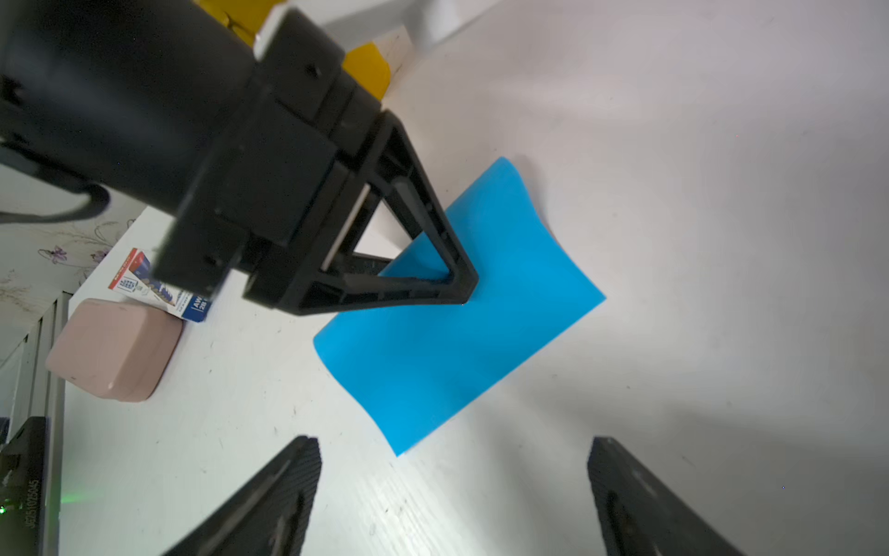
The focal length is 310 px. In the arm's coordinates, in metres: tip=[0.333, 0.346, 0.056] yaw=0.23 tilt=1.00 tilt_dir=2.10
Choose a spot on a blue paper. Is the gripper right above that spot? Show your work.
Blue paper: at (418, 360)
Spot straight below the gripper: (495, 452)
Gap right in the picture ≈ -0.032 m
Gap up in the picture ≈ 0.036 m
Picture right, in the arm's axes = (cos(yaw), sin(yaw)) = (cos(0.23), sin(0.23)) = (0.974, 0.228)
Picture up, in the arm's axes = (-sin(yaw), cos(yaw)) = (-0.228, 0.974)
Move = gap right * picture right + gap up * picture up = -0.032 * (0.974, 0.228) + 0.036 * (-0.228, 0.974) = (-0.039, 0.028) m
Target = tip + move = (0.333, 0.346) + (-0.039, 0.028) = (0.294, 0.374) m
Length of the move = sqrt((-0.039)^2 + 0.028^2) = 0.048 m
Lined up (within 0.02 m)? 0.048 >= 0.02, so no
